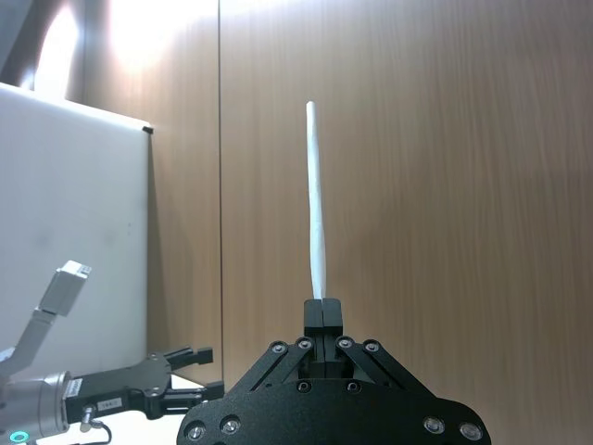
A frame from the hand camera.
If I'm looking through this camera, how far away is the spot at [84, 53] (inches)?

Roughly 58.3 inches from the viewpoint.

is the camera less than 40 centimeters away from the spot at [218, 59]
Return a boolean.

false

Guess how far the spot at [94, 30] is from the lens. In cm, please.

141.4 centimeters from the camera.

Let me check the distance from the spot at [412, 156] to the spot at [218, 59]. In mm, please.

The distance is about 544 millimeters.

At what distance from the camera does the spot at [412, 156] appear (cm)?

It's roughly 49.6 centimeters from the lens.

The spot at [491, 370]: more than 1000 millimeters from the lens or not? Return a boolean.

false

